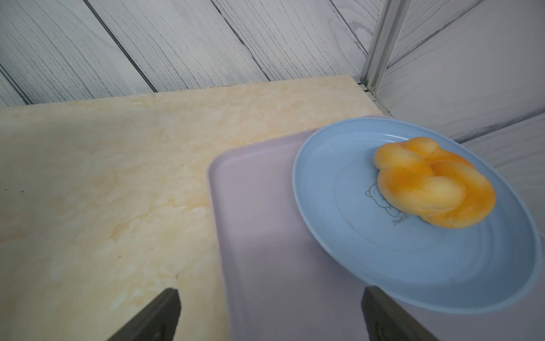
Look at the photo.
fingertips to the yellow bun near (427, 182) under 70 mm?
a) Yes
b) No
b) No
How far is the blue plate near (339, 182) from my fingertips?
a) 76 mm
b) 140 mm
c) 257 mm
b) 140 mm
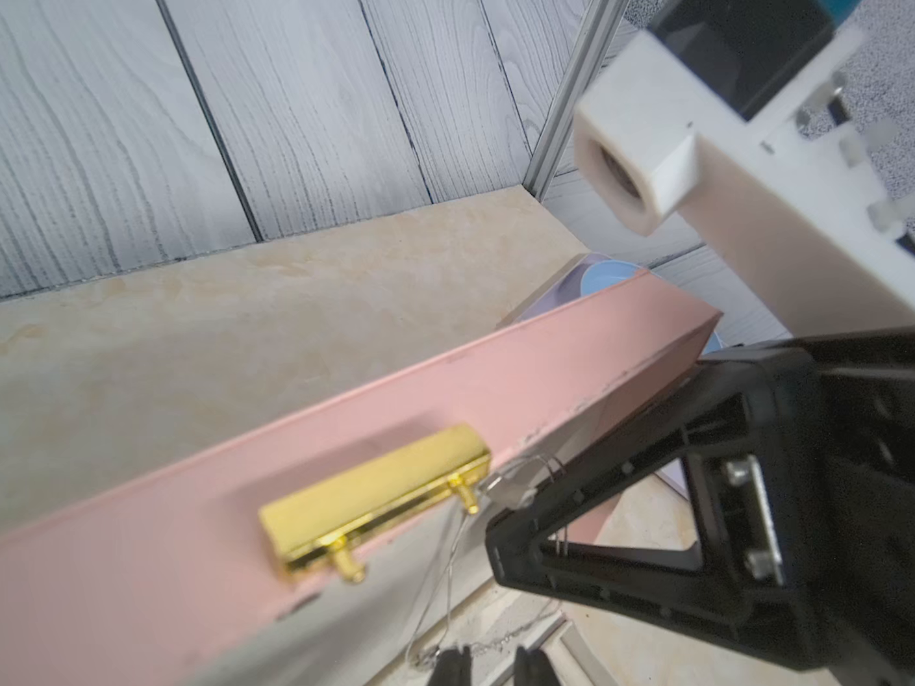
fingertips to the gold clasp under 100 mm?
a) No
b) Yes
b) Yes
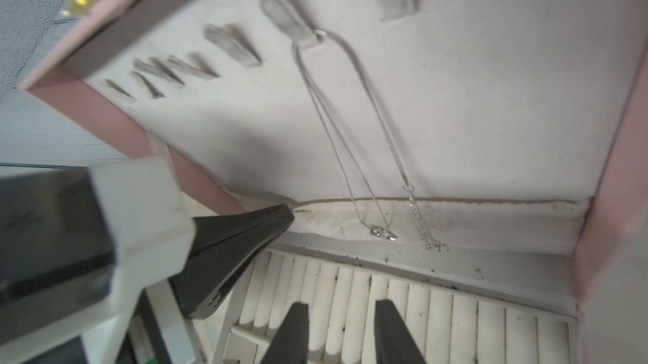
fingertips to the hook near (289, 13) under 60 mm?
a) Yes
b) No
b) No
